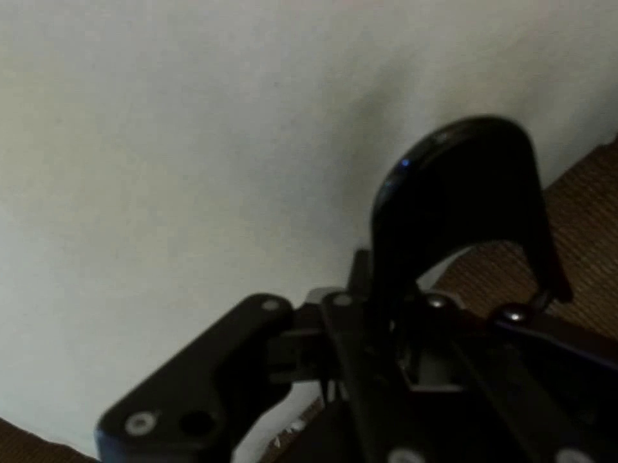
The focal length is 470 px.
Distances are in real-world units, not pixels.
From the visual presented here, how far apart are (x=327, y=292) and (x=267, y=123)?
0.05 m

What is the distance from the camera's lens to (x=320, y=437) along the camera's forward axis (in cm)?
8.4

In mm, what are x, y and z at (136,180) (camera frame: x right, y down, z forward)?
(-55, -16, 147)

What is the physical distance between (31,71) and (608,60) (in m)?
0.17

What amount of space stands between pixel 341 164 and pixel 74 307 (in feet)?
0.38

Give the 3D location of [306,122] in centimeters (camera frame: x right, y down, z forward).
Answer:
(-0.1, -3.2, 13.9)

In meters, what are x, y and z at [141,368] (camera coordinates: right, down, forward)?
(-0.069, 0.057, 0.191)

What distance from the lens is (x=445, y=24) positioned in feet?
0.42

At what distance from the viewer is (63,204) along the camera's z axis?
6.03 inches

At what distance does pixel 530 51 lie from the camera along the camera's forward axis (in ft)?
0.45

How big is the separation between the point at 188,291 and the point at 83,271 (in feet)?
0.13

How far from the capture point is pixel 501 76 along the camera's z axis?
13.9 centimetres

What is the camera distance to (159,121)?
13.8cm

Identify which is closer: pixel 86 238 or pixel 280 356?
pixel 280 356

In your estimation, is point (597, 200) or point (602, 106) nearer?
point (602, 106)

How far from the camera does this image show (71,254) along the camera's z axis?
164 mm

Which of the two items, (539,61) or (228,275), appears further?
(228,275)

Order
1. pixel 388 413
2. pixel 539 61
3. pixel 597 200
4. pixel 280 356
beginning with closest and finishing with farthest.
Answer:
pixel 388 413 < pixel 280 356 < pixel 539 61 < pixel 597 200

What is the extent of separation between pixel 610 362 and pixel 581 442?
0.04 metres

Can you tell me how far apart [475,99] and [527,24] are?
2.3 centimetres

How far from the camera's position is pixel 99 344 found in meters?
0.19

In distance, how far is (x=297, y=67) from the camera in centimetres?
13.1

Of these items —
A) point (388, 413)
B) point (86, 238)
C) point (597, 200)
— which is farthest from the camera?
point (597, 200)
